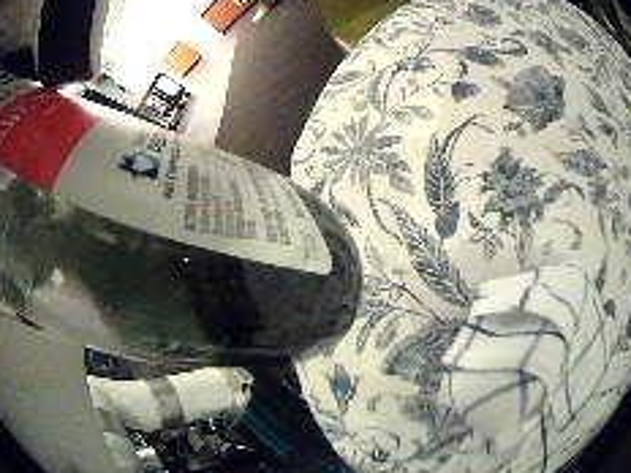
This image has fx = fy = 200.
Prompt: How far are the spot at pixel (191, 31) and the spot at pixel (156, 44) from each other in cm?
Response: 83.7 cm.

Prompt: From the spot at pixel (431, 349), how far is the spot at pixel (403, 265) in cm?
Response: 8.6 cm.

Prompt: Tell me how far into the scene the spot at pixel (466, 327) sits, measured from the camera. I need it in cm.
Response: 13.5 cm.

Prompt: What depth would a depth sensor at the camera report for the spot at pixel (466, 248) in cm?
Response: 16.3 cm.

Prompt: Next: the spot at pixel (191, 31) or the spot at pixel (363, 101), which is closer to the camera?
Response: The spot at pixel (363, 101).

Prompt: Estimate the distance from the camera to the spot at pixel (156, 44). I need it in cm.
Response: 205.3 cm.

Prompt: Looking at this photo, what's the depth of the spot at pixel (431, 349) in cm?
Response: 16.5 cm.

